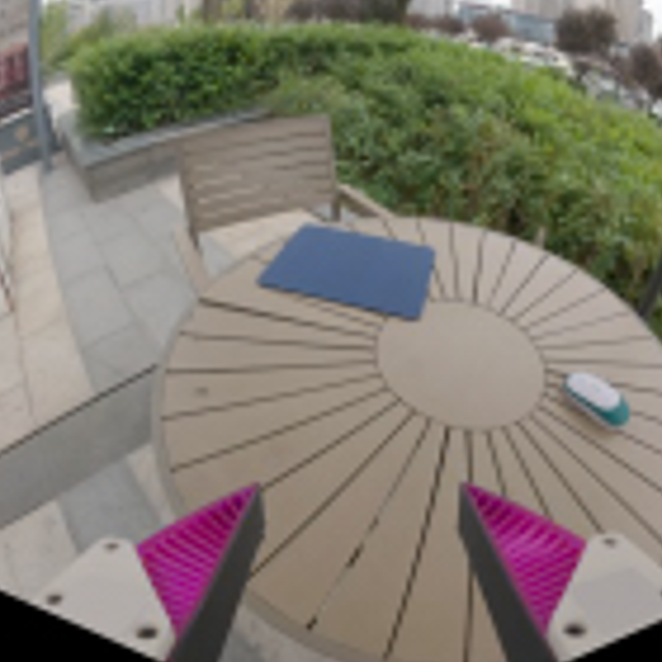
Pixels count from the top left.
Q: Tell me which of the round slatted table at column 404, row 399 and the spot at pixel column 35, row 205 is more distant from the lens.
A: The spot at pixel column 35, row 205.
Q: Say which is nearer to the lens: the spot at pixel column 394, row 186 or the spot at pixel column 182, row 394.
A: The spot at pixel column 182, row 394.
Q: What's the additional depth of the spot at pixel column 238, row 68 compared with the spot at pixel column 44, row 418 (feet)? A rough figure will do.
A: 5 ft.
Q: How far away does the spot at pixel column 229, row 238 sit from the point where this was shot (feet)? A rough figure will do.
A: 7 ft.
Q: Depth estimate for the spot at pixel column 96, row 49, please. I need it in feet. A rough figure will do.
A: 7 ft.
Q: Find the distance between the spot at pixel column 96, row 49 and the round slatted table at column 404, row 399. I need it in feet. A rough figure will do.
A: 11 ft.
